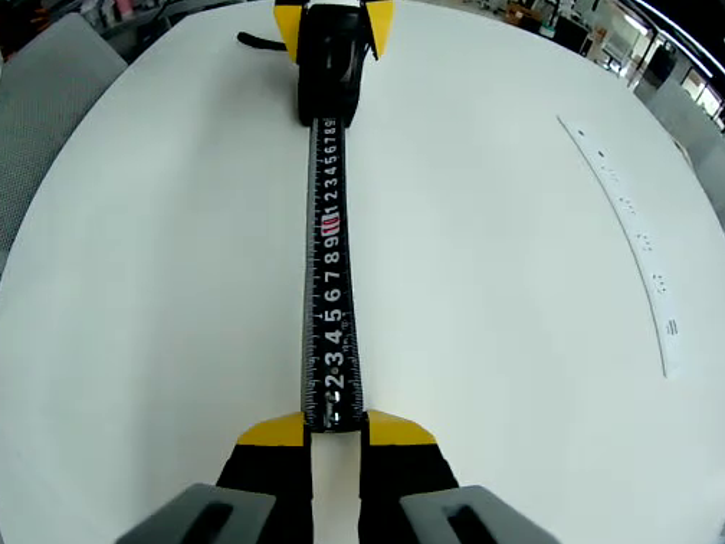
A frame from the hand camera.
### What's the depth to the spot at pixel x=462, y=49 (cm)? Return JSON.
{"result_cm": 32.6}

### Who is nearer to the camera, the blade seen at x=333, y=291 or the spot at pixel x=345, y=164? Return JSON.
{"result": "blade seen at x=333, y=291"}

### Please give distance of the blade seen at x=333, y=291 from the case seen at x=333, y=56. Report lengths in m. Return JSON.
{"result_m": 0.148}

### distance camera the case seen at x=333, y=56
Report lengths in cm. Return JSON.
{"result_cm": 16.0}

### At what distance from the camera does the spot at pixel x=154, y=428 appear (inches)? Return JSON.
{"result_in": 4.4}

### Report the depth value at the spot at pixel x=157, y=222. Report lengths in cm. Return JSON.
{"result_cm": 16.2}

